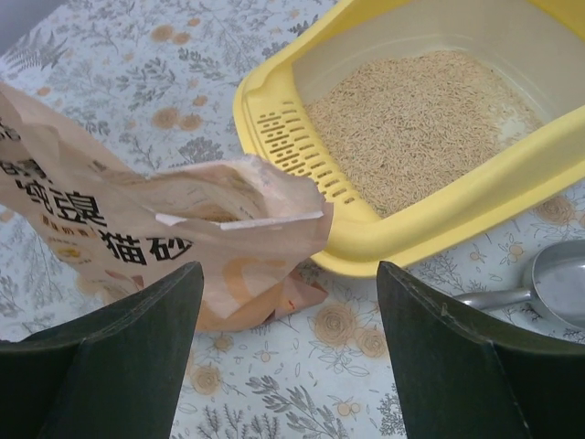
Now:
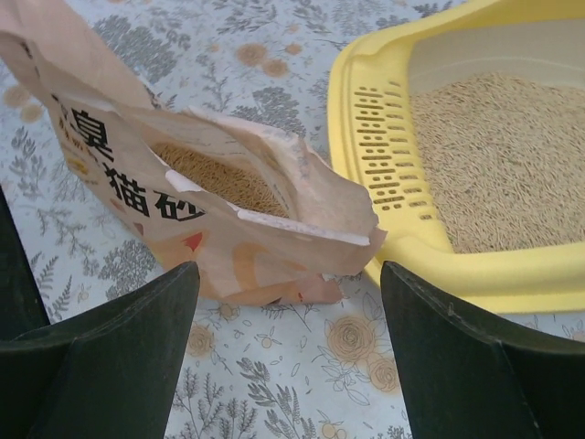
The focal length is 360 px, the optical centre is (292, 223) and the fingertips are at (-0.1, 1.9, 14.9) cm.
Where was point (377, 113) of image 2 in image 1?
[282, 132]
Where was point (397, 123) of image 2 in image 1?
[300, 134]
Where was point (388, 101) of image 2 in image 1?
[286, 119]
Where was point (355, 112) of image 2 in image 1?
[263, 138]
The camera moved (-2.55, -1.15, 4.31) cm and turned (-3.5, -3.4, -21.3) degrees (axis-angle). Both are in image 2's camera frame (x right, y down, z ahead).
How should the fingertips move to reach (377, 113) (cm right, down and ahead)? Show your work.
Match in image 1: (282, 132)
Lens distortion: small
With the camera's turn undone = (282, 132) rotated by (3.5, 3.4, 21.3) degrees = (341, 115)
Parallax in x = 341 - 377 = -36 px
Pixels from centre = 341 - 292 = 49 px
Depth = (focal length * move right - pixels from centre * move ahead) / parallax = (360 * (-2.55) - 49 * 4.31) / (-36) = (-918 - 211.19) / (-36) = -1129.19 / (-36) = 31.4 cm
Right of the camera = (x - centre x) * depth / focal length = (377 - 292) * 31.4 / 360 = 7.4 cm
Down from the camera = (y - centre y) * depth / focal length = (113 - 223) * 31.4 / 360 = -9.6 cm
From the fingertips = (right, down, depth) - fingertips = (7.4, -9.6, 31.4) - (-0.1, 1.9, 14.9) = (7.5, -11.5, 16.5) cm
Would the fingertips close on that exact spot? no
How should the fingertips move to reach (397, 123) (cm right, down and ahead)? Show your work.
Match in image 1: (300, 134)
Lens distortion: small
With the camera's turn undone = (300, 134) rotated by (3.5, 3.4, 21.3) degrees = (358, 123)
Parallax in x = 358 - 397 = -39 px
Pixels from centre = 358 - 292 = 66 px
Depth = (focal length * move right - pixels from centre * move ahead) / parallax = (360 * (-2.55) - 66 * 4.31) / (-39) = (-918 - 284.46) / (-39) = -1202.46 / (-39) = 30.8 cm
Right of the camera = (x - centre x) * depth / focal length = (397 - 292) * 30.8 / 360 = 9.0 cm
Down from the camera = (y - centre y) * depth / focal length = (123 - 223) * 30.8 / 360 = -8.6 cm
From the fingertips = (right, down, depth) - fingertips = (9.0, -8.6, 30.8) - (-0.1, 1.9, 14.9) = (9.1, -10.5, 15.9) cm
Would the fingertips close on that exact spot? no
